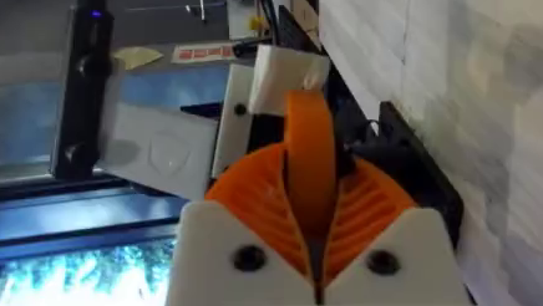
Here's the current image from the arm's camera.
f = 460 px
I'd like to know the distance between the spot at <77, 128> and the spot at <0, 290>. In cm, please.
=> 330 centimetres
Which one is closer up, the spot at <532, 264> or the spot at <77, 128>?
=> The spot at <532, 264>
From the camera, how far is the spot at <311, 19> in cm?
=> 162 centimetres
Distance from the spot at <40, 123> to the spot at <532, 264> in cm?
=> 355 centimetres
